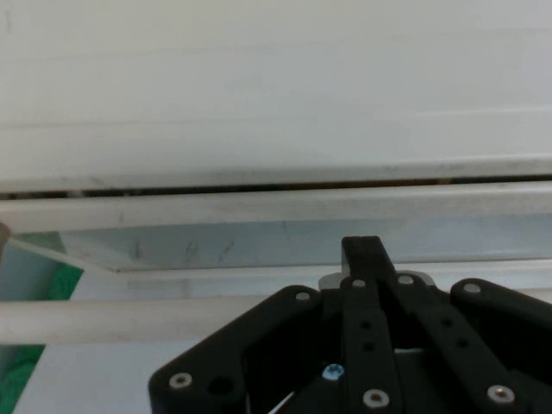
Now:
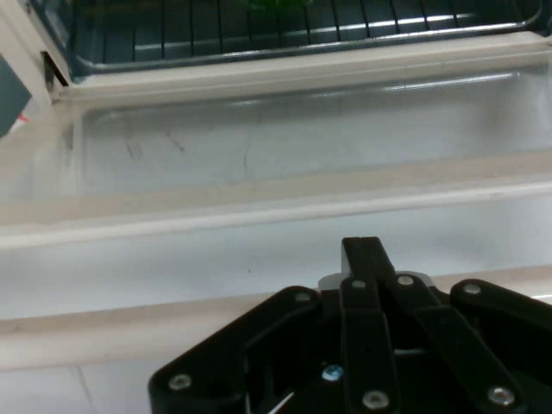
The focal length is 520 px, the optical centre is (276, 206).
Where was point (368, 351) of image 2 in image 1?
on the gripper
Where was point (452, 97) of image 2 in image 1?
hidden
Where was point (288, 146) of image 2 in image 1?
hidden
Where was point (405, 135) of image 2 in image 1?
hidden
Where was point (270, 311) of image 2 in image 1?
on the gripper
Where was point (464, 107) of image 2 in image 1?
hidden
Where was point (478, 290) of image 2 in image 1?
on the gripper
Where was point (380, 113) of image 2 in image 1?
hidden
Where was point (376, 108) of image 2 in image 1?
hidden
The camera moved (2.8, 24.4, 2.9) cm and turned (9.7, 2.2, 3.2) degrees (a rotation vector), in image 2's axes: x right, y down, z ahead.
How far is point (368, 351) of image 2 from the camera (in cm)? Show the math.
Same point in image 1: it moves with the camera, so can't triangulate
Depth by eye ≈ 10.9 cm
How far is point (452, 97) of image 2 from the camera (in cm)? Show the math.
Same point in image 1: hidden, so can't triangulate
Depth by eye ≈ 46.0 cm
